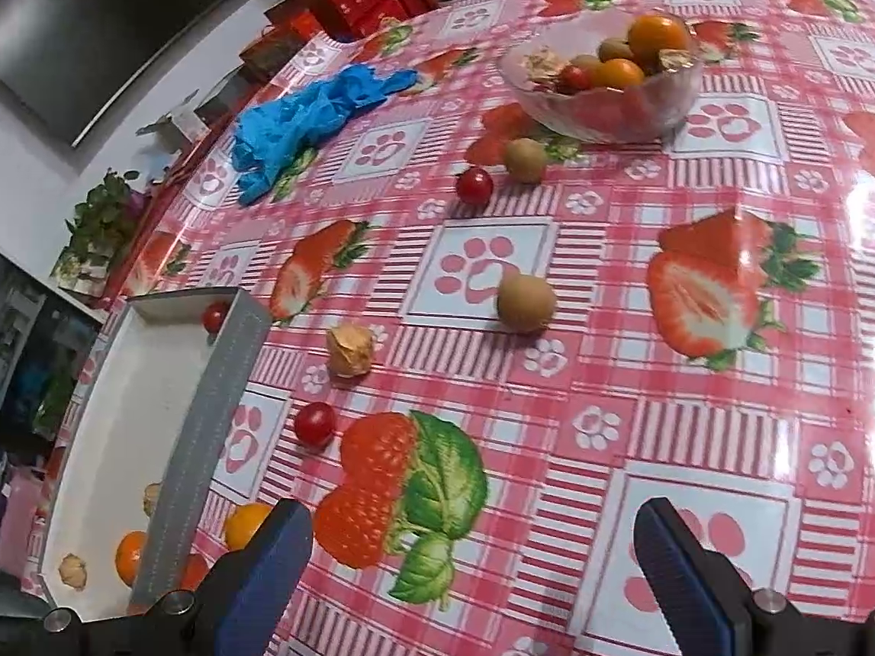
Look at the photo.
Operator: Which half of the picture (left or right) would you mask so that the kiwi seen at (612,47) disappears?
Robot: right
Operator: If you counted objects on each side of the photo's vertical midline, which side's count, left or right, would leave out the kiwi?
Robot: left
